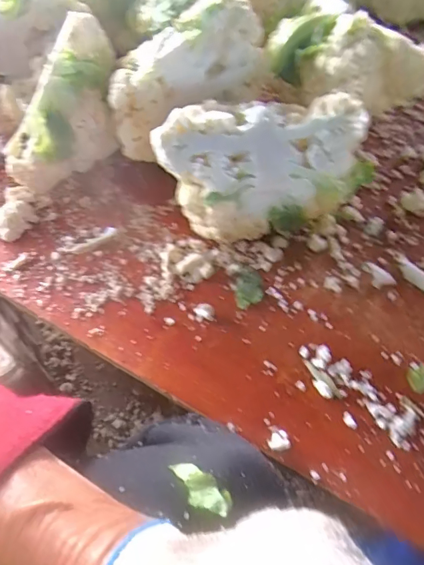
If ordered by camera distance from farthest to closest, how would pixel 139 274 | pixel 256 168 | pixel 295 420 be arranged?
pixel 139 274 > pixel 256 168 > pixel 295 420

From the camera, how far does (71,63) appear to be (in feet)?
1.37

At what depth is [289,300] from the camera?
38.4 cm

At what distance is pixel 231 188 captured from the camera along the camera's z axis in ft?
1.16

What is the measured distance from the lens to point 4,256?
42.0 cm

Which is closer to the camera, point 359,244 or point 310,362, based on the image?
point 310,362

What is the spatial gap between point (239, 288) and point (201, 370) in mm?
82

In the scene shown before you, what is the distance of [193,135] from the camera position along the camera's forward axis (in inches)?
14.34

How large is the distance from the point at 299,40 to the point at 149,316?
1.008 ft

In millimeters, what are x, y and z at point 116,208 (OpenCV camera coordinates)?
(-97, -74, 449)

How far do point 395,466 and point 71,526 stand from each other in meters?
0.22

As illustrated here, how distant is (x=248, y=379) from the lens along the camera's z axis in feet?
1.13

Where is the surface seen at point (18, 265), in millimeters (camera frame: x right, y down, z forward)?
(-180, -16, 414)

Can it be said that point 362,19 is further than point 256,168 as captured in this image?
Yes

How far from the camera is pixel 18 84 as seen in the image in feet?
1.57

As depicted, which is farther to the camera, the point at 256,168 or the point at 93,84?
the point at 93,84

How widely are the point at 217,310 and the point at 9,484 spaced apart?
0.21m

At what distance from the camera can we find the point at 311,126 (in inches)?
14.86

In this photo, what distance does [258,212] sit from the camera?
14.37 inches

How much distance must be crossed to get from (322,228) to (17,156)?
0.30m

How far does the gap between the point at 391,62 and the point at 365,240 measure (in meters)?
0.16

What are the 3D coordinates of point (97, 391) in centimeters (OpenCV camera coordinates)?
(-18.9, 18.0, 73.2)

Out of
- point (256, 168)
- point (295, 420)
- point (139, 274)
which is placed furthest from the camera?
point (139, 274)
